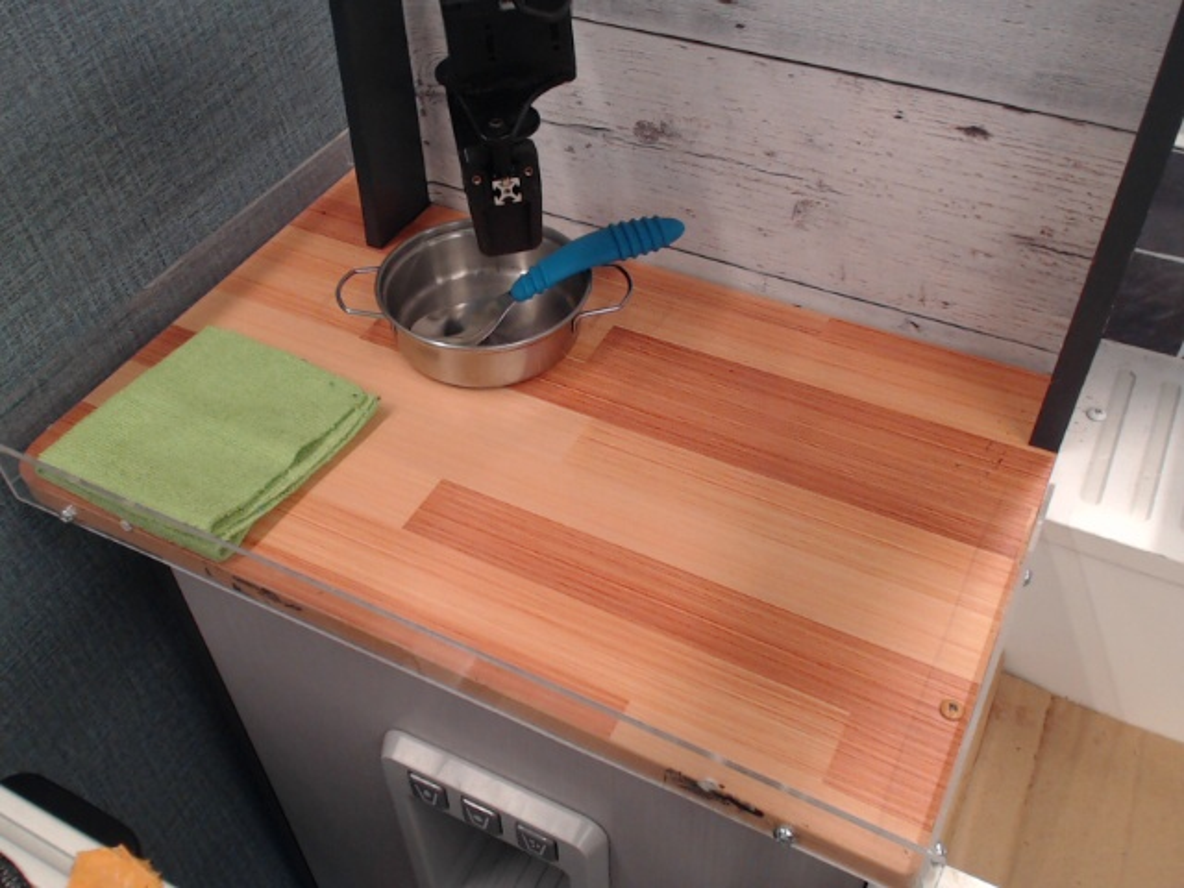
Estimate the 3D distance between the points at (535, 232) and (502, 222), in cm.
1.4
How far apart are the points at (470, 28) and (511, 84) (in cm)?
2.6
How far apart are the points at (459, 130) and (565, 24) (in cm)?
8.3
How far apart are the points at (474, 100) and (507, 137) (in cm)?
1.9
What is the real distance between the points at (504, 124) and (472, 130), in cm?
8.3
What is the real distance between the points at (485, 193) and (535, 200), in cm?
2.0
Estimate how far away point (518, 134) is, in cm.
48.8
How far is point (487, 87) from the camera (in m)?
0.428
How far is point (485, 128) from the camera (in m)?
0.403
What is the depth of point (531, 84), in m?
0.427
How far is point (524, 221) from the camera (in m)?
0.449
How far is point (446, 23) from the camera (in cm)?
41.0
